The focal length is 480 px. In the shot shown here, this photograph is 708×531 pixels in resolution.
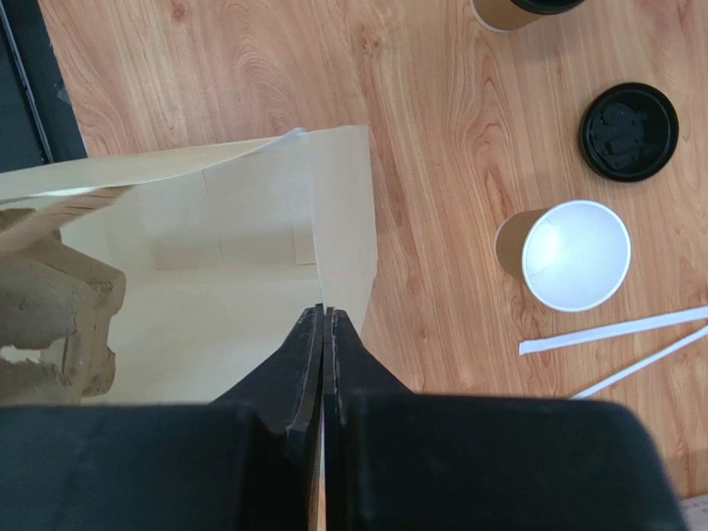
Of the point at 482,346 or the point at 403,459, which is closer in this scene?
the point at 403,459

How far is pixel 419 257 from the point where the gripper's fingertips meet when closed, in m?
0.326

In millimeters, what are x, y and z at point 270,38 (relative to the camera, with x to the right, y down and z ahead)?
(-75, -204, 421)

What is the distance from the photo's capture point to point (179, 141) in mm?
424

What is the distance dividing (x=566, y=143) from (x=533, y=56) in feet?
0.286

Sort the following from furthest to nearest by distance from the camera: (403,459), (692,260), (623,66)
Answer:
(692,260) → (623,66) → (403,459)

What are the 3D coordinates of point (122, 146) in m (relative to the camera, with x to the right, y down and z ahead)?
(-0.211, -0.109, 0.419)

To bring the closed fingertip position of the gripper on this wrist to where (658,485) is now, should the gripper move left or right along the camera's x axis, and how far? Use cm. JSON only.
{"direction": "right", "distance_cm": 3.0}

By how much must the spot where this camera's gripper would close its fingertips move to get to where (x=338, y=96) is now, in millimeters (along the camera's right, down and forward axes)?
(-4, -172, 286)

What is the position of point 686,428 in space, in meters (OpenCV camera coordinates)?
(0.353, 0.173, 0.526)

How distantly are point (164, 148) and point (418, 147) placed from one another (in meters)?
0.235

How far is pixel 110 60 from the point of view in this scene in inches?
16.04

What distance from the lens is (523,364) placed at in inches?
19.47

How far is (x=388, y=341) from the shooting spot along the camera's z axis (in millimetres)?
475

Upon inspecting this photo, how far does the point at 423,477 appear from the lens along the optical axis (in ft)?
0.103

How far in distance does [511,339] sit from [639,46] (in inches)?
11.92

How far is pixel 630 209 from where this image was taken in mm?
484

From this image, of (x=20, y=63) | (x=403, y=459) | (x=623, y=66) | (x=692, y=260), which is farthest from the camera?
(x=692, y=260)

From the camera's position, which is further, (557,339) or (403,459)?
(557,339)

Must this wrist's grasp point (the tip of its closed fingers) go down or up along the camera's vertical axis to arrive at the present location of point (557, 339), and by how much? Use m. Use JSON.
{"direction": "down", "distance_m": 0.058}

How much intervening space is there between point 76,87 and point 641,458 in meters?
0.491

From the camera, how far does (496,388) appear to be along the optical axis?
495mm

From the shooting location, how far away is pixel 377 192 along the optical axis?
0.451 metres

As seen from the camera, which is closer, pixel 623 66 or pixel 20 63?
pixel 20 63

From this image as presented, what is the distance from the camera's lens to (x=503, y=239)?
0.442 m

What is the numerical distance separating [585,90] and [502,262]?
7.11 inches
